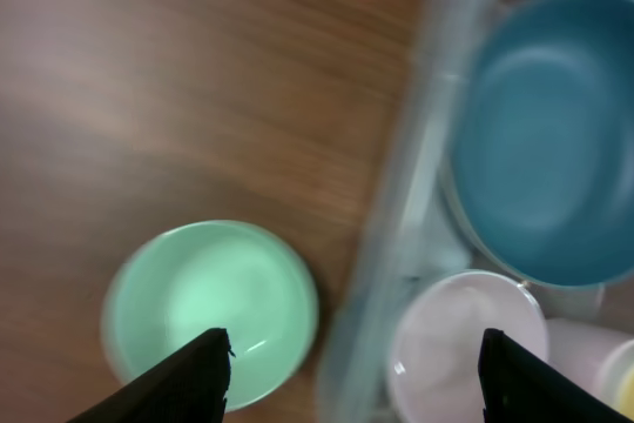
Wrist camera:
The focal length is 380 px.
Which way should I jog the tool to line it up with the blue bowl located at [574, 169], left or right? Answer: right
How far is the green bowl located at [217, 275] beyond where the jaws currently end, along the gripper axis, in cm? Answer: 15.5 cm
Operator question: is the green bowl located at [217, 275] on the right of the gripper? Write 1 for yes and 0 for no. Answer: 0
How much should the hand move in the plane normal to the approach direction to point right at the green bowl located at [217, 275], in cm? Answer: 10.0 cm to the left; 8.9 cm down
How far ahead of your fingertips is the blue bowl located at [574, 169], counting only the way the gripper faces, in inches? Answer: 8.7 in
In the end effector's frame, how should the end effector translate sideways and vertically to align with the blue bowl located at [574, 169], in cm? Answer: 17.6 cm to the right; 3.2 cm down
